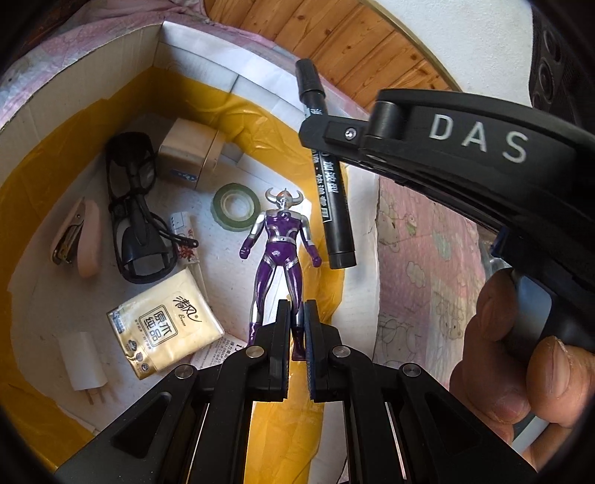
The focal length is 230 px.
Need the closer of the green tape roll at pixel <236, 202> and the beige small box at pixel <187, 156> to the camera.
The beige small box
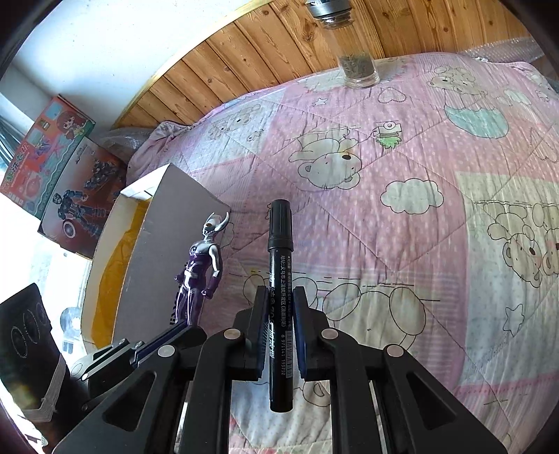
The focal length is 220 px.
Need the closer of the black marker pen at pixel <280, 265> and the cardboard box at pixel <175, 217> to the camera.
The black marker pen
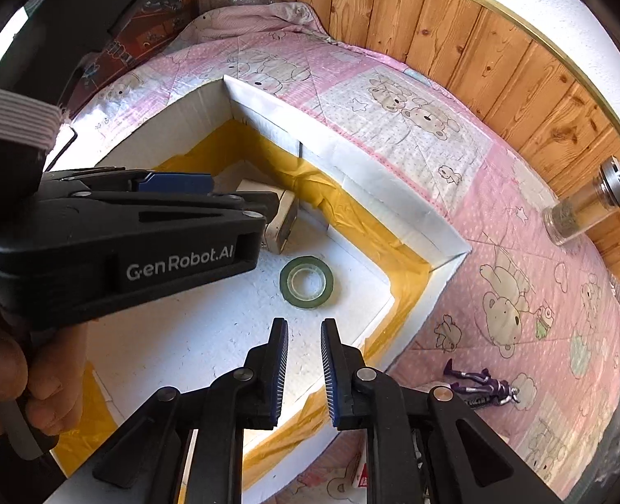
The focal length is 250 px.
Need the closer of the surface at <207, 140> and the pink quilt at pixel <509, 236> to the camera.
The surface at <207, 140>
